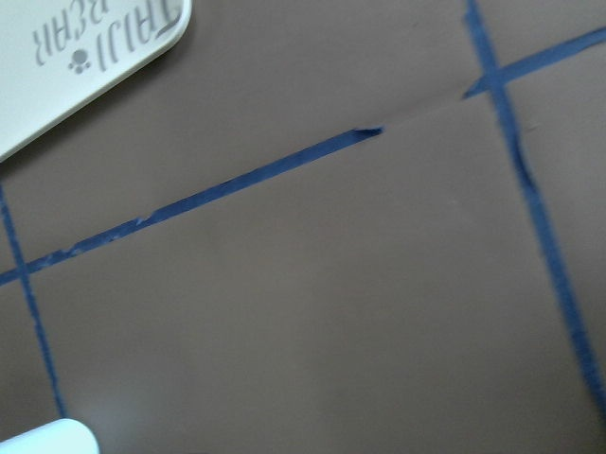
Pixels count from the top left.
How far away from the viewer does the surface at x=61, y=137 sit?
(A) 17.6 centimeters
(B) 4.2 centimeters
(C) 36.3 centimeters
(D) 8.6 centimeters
C
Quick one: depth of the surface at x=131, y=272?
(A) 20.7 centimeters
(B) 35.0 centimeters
B
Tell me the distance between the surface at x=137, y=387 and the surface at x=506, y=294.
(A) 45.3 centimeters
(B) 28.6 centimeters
B
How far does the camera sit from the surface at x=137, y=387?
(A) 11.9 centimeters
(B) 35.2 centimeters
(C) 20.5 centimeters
B
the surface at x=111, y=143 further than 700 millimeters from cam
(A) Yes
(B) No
B
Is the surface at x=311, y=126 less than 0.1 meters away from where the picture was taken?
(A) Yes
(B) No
B
